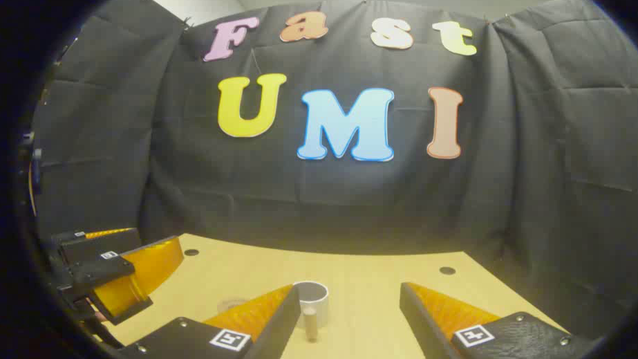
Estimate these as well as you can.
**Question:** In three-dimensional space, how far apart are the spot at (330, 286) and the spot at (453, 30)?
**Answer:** about 143.2 cm

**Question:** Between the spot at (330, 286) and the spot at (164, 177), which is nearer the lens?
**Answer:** the spot at (330, 286)

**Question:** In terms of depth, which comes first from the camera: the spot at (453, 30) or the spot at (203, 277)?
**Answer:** the spot at (203, 277)

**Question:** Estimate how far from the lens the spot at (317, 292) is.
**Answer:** about 38.3 cm

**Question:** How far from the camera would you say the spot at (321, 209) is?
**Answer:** about 82.7 cm

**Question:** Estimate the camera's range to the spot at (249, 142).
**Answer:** about 89.3 cm

